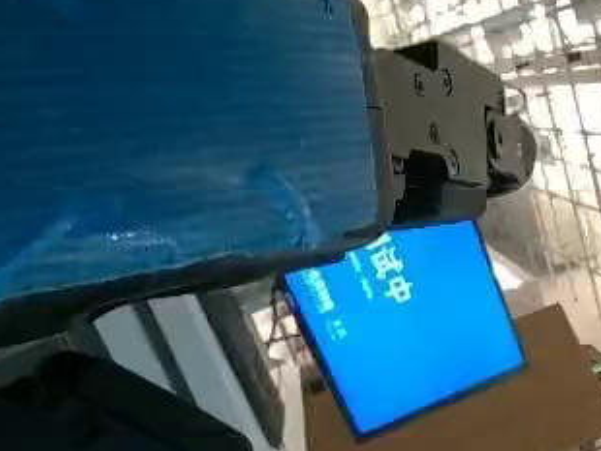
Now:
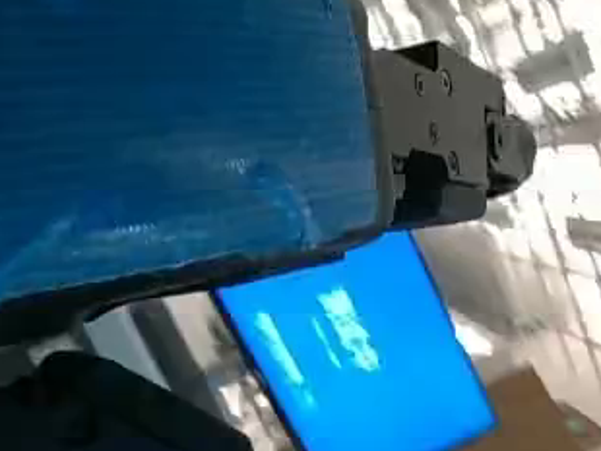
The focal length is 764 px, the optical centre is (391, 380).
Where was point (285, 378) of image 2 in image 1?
[317, 304]
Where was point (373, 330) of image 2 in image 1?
[408, 261]
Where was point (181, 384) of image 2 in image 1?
[214, 304]
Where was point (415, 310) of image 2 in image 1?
[453, 245]
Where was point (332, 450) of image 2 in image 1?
[358, 380]
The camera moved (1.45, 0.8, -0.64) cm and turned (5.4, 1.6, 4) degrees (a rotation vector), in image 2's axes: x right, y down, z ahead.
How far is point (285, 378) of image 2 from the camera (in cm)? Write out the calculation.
In image 1: (317, 304)
Lens distortion: small
Corrected for the turn = (317, 304) rotated by (-5.4, -1.6, -4) degrees = (293, 382)
Parallax in x = 293 - 285 = 8 px, too small to triangulate
Depth by eye: about 131.3 cm
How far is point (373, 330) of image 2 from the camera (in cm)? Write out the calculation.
In image 1: (408, 261)
Lens distortion: small
Corrected for the turn = (408, 261) rotated by (-5.4, -1.6, -4) degrees = (381, 334)
Parallax in x = 381 - 373 = 8 px, too small to triangulate
Depth by eye: about 133.0 cm
